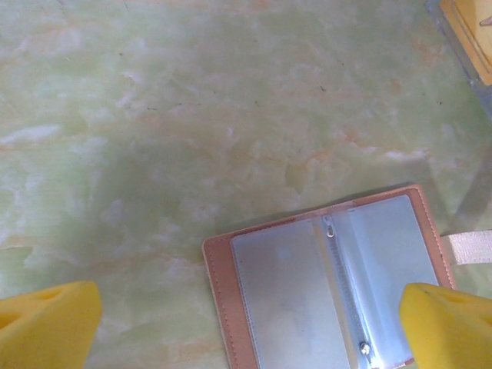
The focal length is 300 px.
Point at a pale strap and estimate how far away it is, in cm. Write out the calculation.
Location: (469, 247)
Opposite edges: (466, 232), (468, 263)
Size in pixels = √((468 - 466)² + (263 - 232)²) = 31 px
Real size ≈ 2.1 cm
Depth = focal length × real size / size in pixels = 300 × 2.1 / 31 = 20.3 cm
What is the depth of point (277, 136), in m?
0.20
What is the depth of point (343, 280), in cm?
18.6
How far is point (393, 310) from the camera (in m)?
0.19
